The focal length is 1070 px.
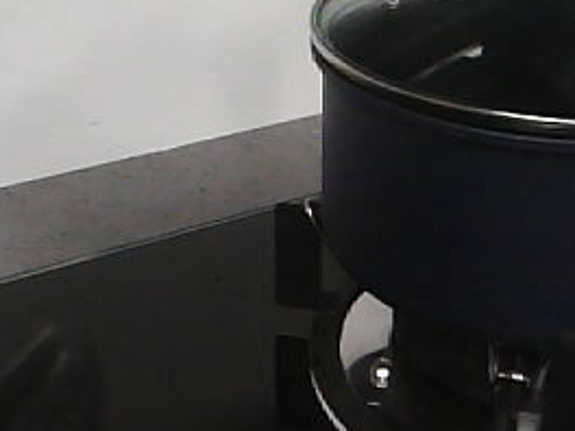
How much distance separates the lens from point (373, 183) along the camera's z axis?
36.1 cm

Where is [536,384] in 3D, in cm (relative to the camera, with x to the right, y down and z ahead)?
(8.5, 5.7, 37.0)

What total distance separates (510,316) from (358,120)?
0.081 m

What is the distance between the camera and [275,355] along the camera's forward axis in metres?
0.464

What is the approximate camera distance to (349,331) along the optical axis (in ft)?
1.490

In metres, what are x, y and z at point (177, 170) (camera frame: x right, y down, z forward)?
(-0.062, -0.026, 0.613)

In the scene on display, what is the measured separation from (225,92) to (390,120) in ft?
1.021

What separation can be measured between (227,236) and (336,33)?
0.194 m

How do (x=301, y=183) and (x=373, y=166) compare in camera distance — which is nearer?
(x=373, y=166)

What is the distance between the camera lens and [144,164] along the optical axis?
2.028 feet

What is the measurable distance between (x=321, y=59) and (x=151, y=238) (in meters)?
0.205

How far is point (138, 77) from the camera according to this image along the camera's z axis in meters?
0.606

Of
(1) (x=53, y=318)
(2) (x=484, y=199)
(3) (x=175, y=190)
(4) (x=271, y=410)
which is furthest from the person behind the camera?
(3) (x=175, y=190)

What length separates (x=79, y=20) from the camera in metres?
0.572

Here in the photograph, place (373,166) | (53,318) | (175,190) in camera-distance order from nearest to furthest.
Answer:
(373,166)
(53,318)
(175,190)

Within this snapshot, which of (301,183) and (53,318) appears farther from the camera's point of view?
(301,183)

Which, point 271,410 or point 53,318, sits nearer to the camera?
point 271,410

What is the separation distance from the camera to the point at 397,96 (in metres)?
0.334

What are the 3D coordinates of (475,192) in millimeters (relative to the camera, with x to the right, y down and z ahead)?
(59, -7, 334)

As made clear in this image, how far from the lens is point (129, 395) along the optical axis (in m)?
0.443

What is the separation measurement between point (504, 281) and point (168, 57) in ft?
1.041

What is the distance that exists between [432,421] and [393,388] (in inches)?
0.90

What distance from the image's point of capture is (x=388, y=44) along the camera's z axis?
14.19 inches
